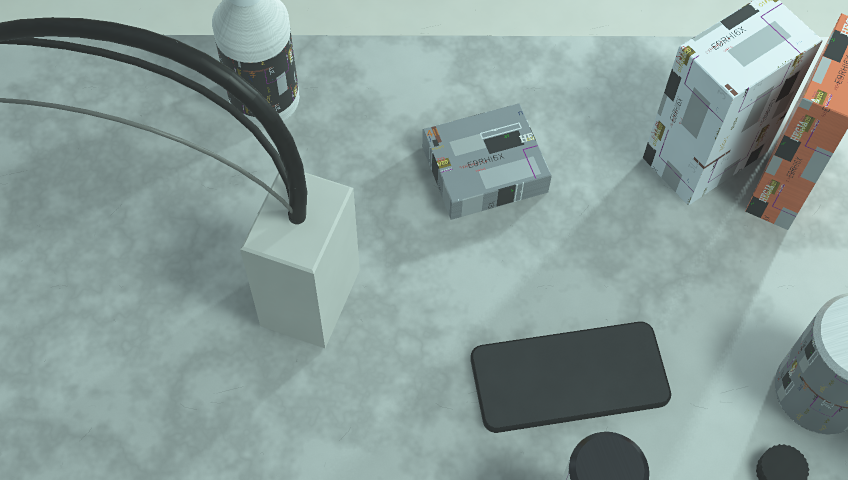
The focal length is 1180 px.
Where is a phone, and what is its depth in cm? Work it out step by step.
Position in the image: (569, 376)
Edge pixels: (476, 390), (662, 362)
Apparent size = sqrt((662 - 476)^2 + (390 - 362)^2) = 188 px
Real size: about 15.1 cm
Depth = focal length * real size / apparent size = 1180 * 15.1 / 188 = 94.8 cm
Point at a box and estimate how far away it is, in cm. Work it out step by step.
Position in the image: (485, 161)
Edge pixels: (433, 175), (537, 146)
Apparent size = sqrt((537 - 433)^2 + (175 - 146)^2) = 108 px
Real size: about 9.3 cm
Depth = focal length * real size / apparent size = 1180 * 9.3 / 108 = 101.6 cm
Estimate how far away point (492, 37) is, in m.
1.108
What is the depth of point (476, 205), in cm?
100.5
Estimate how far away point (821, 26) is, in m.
1.966
